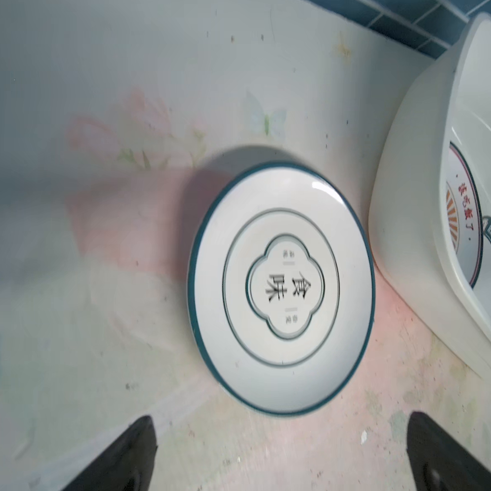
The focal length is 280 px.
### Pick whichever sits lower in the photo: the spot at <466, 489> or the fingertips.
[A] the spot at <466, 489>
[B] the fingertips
A

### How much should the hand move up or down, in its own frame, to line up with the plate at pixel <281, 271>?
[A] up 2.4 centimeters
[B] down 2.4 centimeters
B

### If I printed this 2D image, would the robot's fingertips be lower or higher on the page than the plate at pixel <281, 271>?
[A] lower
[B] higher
A

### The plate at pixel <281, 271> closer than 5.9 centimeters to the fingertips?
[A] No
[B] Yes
A

